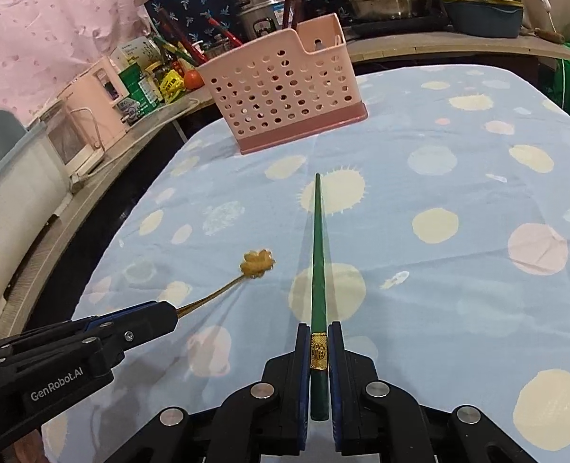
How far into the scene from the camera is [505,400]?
0.097 meters

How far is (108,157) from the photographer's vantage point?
0.591 m

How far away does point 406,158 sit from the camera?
258 mm

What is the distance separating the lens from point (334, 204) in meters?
0.251

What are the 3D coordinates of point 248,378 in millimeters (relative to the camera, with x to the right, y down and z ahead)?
(-25, 92, 169)

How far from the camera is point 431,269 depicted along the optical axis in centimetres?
17.0

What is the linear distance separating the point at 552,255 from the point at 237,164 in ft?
1.194

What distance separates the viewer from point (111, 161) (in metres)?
0.504

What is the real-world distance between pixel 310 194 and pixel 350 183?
0.039m

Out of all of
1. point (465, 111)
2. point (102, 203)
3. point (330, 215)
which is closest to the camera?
point (330, 215)

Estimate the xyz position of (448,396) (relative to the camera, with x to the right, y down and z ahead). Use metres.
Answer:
(0.081, 0.082, 0.114)

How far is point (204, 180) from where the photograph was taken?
39.8cm

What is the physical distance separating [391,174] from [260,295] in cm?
15.5

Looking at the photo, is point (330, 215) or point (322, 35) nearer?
point (330, 215)

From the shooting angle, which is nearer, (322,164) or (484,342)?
(484,342)

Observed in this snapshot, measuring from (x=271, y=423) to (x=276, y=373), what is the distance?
22 millimetres

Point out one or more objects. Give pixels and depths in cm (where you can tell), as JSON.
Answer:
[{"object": "spoon", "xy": [257, 265], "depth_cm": 23.2}, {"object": "pink perforated utensil basket", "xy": [281, 89], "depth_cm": 33.6}, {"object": "pink appliance", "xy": [85, 117]}, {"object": "green chopstick", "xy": [317, 251]}]

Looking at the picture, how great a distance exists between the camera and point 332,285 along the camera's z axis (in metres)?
0.194
